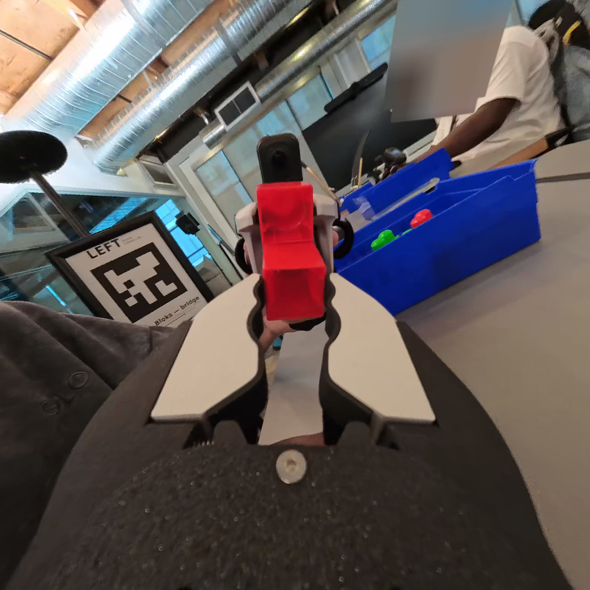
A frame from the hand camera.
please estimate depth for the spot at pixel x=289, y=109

438 cm.

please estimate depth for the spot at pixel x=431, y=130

336 cm.

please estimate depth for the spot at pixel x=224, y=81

360 cm.

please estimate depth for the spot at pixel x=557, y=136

87 cm.

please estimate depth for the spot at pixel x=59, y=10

190 cm.

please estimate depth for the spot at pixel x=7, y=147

116 cm.

